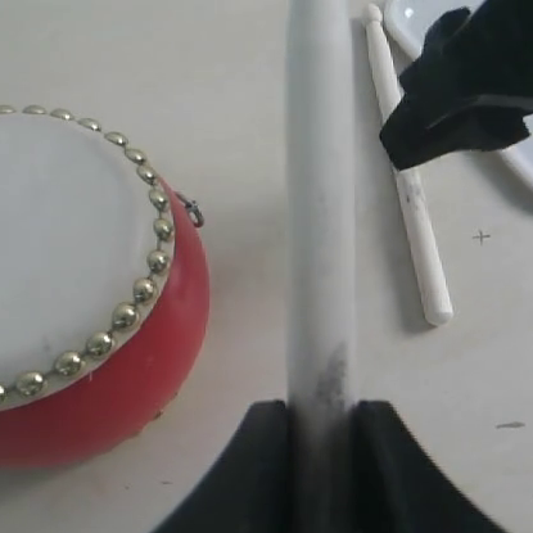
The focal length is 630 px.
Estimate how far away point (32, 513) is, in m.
0.28
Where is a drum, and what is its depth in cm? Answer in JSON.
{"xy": [58, 275], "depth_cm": 21.4}
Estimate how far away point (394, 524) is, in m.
0.08
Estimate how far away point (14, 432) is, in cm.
21.4
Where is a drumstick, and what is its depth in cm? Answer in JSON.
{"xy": [438, 311], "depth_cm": 33.1}
